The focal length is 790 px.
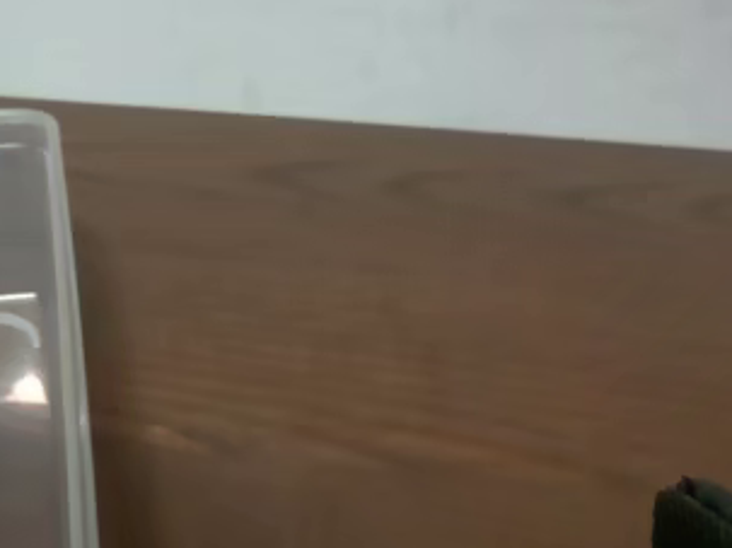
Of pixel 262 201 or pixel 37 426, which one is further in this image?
pixel 262 201

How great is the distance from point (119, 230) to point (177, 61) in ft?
0.598

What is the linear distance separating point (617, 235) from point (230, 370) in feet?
0.890

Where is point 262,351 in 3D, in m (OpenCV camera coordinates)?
(-0.051, 0.037, 0.377)

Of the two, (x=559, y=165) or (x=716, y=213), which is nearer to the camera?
(x=716, y=213)

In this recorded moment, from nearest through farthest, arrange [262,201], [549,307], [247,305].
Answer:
[247,305] → [549,307] → [262,201]

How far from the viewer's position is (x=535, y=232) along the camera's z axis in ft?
1.642

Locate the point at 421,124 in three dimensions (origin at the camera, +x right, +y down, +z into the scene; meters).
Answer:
(0.041, -0.116, 0.611)

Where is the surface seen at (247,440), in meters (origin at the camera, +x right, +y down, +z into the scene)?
(-0.050, 0.070, 0.328)

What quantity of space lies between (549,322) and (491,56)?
0.793ft

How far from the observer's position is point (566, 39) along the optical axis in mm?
574

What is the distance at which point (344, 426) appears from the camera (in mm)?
342

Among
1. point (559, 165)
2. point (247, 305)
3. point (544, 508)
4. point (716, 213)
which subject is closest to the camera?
point (544, 508)

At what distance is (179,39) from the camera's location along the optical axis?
56.5cm

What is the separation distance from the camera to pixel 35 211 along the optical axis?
0.362 meters

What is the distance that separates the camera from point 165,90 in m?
0.589

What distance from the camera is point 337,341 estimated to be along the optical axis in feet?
1.278

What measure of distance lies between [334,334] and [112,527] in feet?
0.490

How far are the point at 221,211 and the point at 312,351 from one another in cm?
14.3

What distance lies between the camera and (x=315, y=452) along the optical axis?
1.073 ft

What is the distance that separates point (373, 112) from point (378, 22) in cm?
7.1

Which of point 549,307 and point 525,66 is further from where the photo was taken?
point 525,66

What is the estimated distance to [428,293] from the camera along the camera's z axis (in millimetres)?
432
